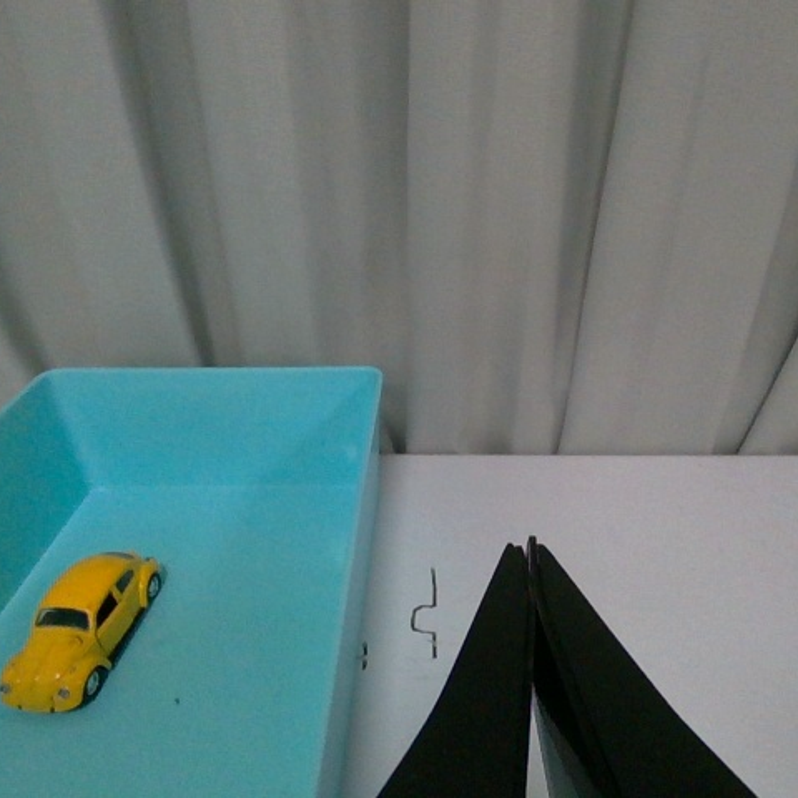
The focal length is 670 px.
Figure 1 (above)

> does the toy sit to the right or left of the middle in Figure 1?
left
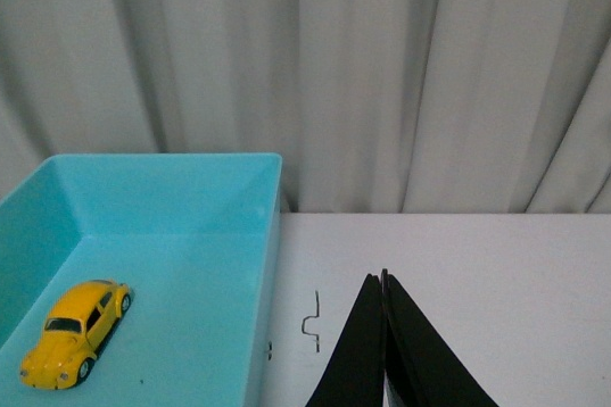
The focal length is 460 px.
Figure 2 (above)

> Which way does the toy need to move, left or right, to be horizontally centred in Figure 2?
right
